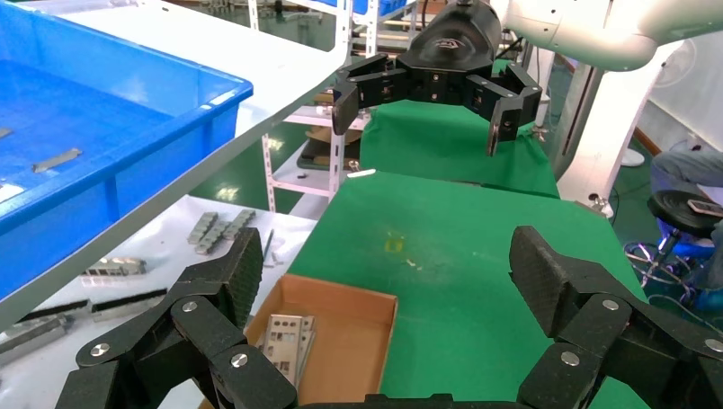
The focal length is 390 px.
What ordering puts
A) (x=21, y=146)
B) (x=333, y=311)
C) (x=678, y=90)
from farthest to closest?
(x=678, y=90)
(x=333, y=311)
(x=21, y=146)

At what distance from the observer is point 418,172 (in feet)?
4.836

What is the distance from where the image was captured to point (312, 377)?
498 mm

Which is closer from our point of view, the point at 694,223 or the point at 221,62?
the point at 221,62

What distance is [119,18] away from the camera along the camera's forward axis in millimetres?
728

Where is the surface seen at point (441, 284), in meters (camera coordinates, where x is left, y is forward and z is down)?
(-0.133, 0.655, 0.134)

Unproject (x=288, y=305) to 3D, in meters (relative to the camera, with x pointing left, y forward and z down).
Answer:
(0.112, 0.593, 0.154)

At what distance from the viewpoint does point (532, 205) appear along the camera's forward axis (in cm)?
88.0

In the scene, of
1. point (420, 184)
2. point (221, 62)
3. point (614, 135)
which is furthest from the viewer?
point (614, 135)

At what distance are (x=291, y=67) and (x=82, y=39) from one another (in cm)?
33.3

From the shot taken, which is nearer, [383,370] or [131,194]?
[131,194]

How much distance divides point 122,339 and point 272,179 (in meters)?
1.673

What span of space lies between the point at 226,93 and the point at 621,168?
126.84 inches

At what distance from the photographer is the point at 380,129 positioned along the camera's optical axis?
4.713 feet

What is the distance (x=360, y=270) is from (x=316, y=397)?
0.790 ft

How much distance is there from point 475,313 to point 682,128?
121.12 inches

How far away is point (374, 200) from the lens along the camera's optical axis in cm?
86.3

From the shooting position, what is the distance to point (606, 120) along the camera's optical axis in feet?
5.481

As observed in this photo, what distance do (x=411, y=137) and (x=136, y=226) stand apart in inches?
46.81

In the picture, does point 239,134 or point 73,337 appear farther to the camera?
point 73,337

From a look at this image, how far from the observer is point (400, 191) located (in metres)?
0.898

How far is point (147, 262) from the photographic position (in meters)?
0.817

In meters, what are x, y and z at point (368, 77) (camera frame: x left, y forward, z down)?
(-0.005, 0.302, -0.097)
